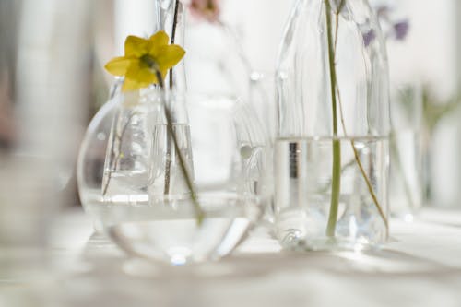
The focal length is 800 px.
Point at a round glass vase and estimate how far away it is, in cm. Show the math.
Pixel: (210, 175)
Opposite edges: (147, 258), (236, 100)
Size in pixels = √((236 − 147)² + (258 − 100)²) = 181 px
Physical size ≈ 10.4 cm
Depth = focal length × physical size / size in pixels = 800 × 10.4 / 181 = 46.0 cm
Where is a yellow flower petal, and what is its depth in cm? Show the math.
Pixel: (119, 65)
Opposite edges: (106, 69), (135, 60)
Size in pixels = √((135 − 106)² + (69 − 60)²) = 30 px
Physical size ≈ 1.8 cm
Depth = focal length × physical size / size in pixels = 800 × 1.8 / 30 = 48.0 cm
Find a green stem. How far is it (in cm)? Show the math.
Pixel: (179, 154)
Opposite edges: (153, 67), (201, 222)
Size in pixels = √((201 − 153)² + (222 − 67)²) = 162 px
Physical size ≈ 9.0 cm
Depth = focal length × physical size / size in pixels = 800 × 9.0 / 162 = 44.4 cm
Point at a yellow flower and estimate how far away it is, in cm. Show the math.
Pixel: (145, 60)
Opposite edges: (113, 75), (180, 46)
Size in pixels = √((180 − 113)² + (75 − 46)²) = 73 px
Physical size ≈ 4.4 cm
Depth = focal length × physical size / size in pixels = 800 × 4.4 / 73 = 48.2 cm
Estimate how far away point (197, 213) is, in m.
0.443
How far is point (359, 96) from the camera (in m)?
0.546
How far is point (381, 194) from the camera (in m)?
0.539
